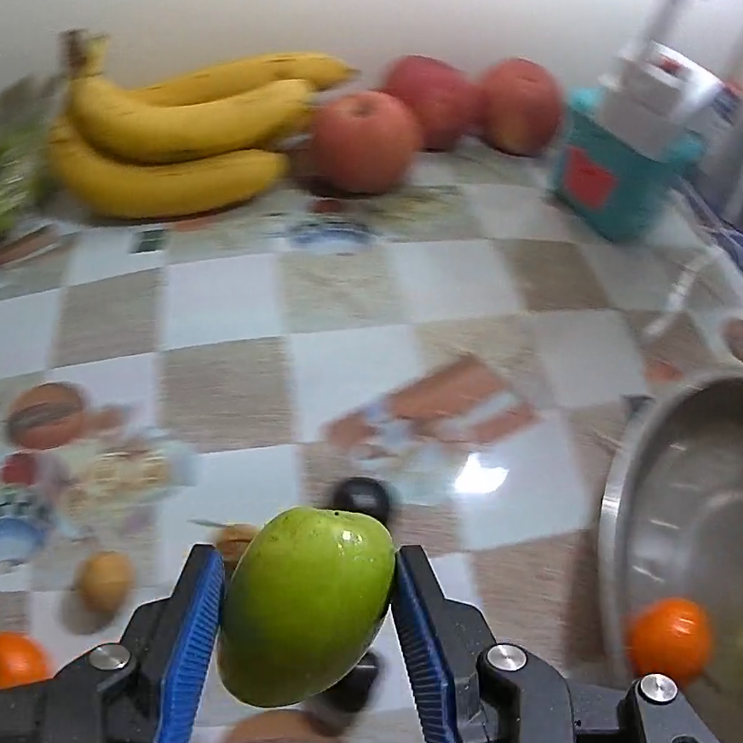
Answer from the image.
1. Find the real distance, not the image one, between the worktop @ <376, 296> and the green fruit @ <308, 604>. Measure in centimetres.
21 centimetres
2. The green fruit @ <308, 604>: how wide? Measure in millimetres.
34 millimetres
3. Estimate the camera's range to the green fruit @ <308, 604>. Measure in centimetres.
10 centimetres
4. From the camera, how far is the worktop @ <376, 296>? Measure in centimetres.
28 centimetres
